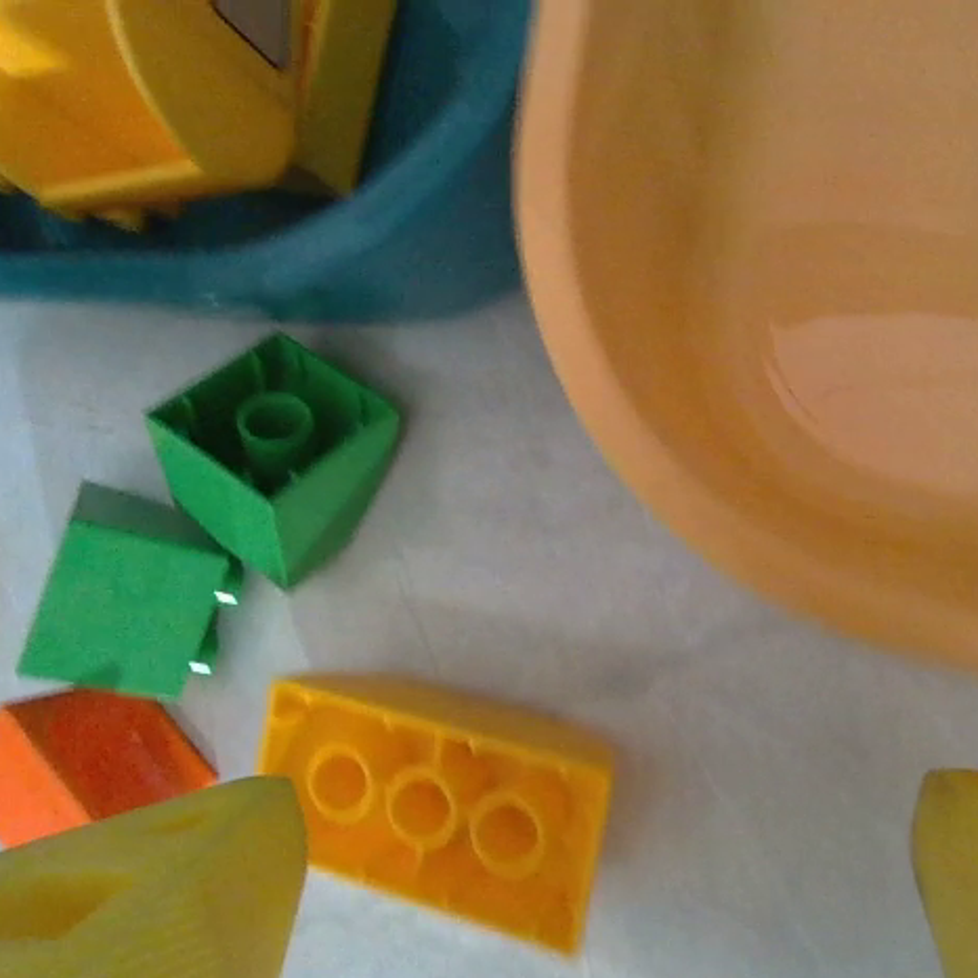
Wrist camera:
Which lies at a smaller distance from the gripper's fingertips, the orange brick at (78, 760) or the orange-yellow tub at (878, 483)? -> The orange-yellow tub
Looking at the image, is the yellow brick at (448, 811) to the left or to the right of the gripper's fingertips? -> Left
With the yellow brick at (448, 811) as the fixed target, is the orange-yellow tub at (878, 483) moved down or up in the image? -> Down
